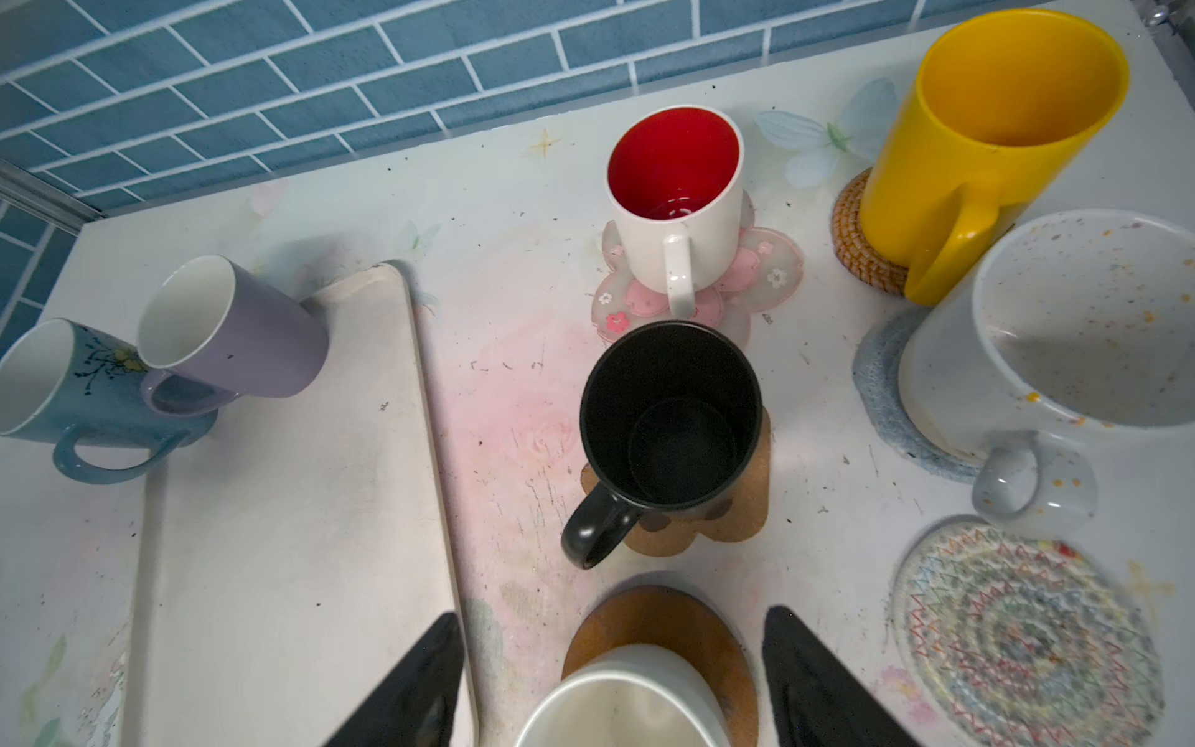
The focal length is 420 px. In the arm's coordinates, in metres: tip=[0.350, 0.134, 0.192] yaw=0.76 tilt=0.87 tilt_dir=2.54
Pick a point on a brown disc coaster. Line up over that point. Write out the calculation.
Brown disc coaster: pixel (652, 621)
Where the gripper would land: (674, 592)
Gap right in the image ≈ -0.013 m
Gap up in the image ≈ -0.015 m
Image right, in the arm's axes = (cos(yaw), sin(yaw)) = (cos(0.76), sin(0.76)) = (0.725, 0.689)
Image up, in the arm's axes = (-sin(yaw), cos(yaw)) = (-0.689, 0.725)
Move = gap right * image right + gap up * image up = -0.013 * (0.725, 0.689) + (-0.015) * (-0.689, 0.725) = (0.001, -0.020) m
Goal = tip + move = (0.350, 0.134) + (0.001, -0.020) = (0.351, 0.114) m
Distance to move = sqrt(0.001^2 + (-0.020)^2) = 0.02002 m
Lined up already (within 0.02 m)? 0.02002 >= 0.02, so no
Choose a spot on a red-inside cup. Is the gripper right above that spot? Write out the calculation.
Red-inside cup: pixel (676, 193)
Where the gripper would land: (674, 592)
Gap right in the image ≈ 0.018 m
Gap up in the image ≈ 0.255 m
Image right, in the arm's axes = (cos(yaw), sin(yaw)) = (cos(0.76), sin(0.76)) = (0.725, 0.689)
Image up, in the arm's axes = (-sin(yaw), cos(yaw)) = (-0.689, 0.725)
Move = gap right * image right + gap up * image up = 0.018 * (0.725, 0.689) + 0.255 * (-0.689, 0.725) = (-0.163, 0.197) m
Goal = tip + move = (0.350, 0.134) + (-0.163, 0.197) = (0.187, 0.331) m
Distance to move = sqrt((-0.163)^2 + 0.197^2) = 0.256 m
Lined up (within 0.02 m)? 0.256 >= 0.02, so no
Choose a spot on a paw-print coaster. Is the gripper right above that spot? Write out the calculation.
Paw-print coaster: pixel (730, 523)
Where the gripper would land: (674, 592)
Gap right in the image ≈ 0.036 m
Gap up in the image ≈ 0.036 m
Image right, in the arm's axes = (cos(yaw), sin(yaw)) = (cos(0.76), sin(0.76)) = (0.725, 0.689)
Image up, in the arm's axes = (-sin(yaw), cos(yaw)) = (-0.689, 0.725)
Move = gap right * image right + gap up * image up = 0.036 * (0.725, 0.689) + 0.036 * (-0.689, 0.725) = (0.001, 0.051) m
Goal = tip + move = (0.350, 0.134) + (0.001, 0.051) = (0.351, 0.185) m
Distance to move = sqrt(0.001^2 + 0.051^2) = 0.051 m
Lined up (within 0.02 m)? 0.051 >= 0.02, so no
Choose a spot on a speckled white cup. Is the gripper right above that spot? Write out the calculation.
Speckled white cup: pixel (1066, 337)
Where the gripper would land: (674, 592)
Gap right in the image ≈ 0.215 m
Gap up in the image ≈ 0.121 m
Image right, in the arm's axes = (cos(yaw), sin(yaw)) = (cos(0.76), sin(0.76)) = (0.725, 0.689)
Image up, in the arm's axes = (-sin(yaw), cos(yaw)) = (-0.689, 0.725)
Move = gap right * image right + gap up * image up = 0.215 * (0.725, 0.689) + 0.121 * (-0.689, 0.725) = (0.073, 0.236) m
Goal = tip + move = (0.350, 0.134) + (0.073, 0.236) = (0.423, 0.370) m
Distance to move = sqrt(0.073^2 + 0.236^2) = 0.247 m
Lined up (within 0.02 m)? 0.247 >= 0.02, so no
